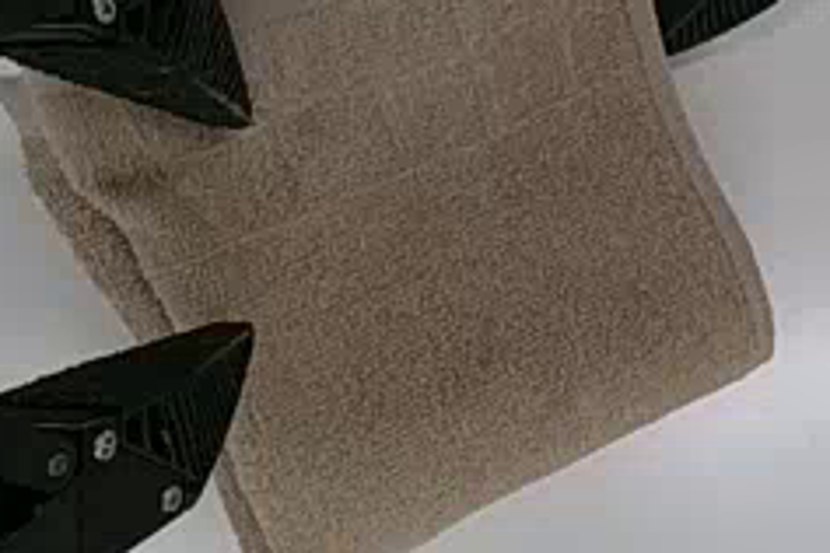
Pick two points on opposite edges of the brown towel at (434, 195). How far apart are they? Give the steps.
True span ~ 16.4 cm
Opposite edges: (180, 328), (667, 74)
Span in pixels = sqrt((667 - 180)**2 + (328 - 74)**2) = 549 px
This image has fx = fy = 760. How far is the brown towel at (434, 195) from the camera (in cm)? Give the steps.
Depth = focal length * true span / span in pixels = 760 * 16.4 / 549 = 22.7 cm
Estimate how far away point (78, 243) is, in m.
0.211
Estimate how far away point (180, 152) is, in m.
0.199
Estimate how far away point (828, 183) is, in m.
0.327
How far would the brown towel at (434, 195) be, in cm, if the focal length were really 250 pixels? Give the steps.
Depth = focal length * true span / span in pixels = 250 * 16.4 / 549 = 7.5 cm
